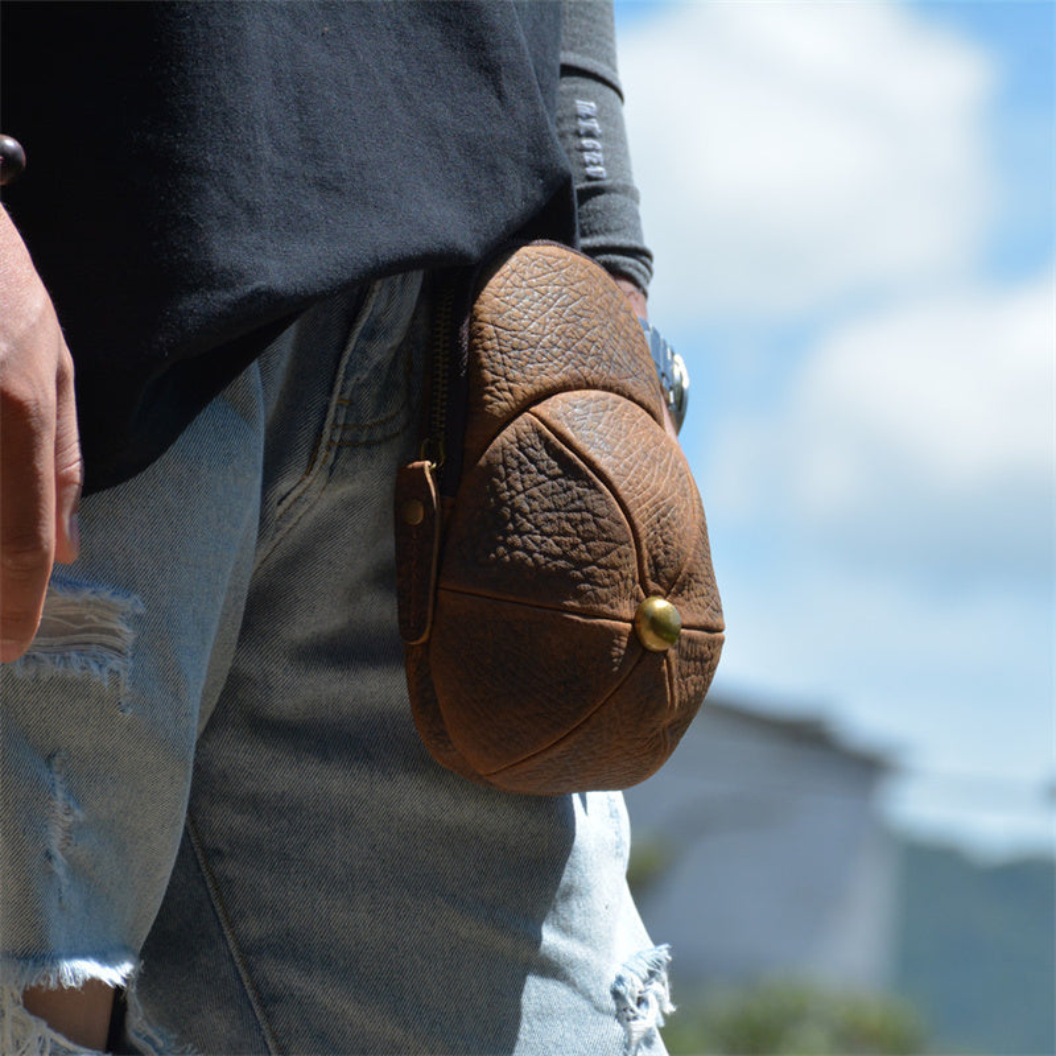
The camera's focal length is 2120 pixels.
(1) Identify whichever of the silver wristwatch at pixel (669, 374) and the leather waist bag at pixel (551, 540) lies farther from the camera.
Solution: The silver wristwatch.
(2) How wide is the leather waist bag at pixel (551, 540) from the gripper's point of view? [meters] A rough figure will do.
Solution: Around 0.10 m.
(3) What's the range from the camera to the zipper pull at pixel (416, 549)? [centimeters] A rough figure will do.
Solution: Around 70 cm.
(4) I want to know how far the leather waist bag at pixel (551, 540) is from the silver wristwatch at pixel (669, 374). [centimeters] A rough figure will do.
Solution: Around 14 cm.
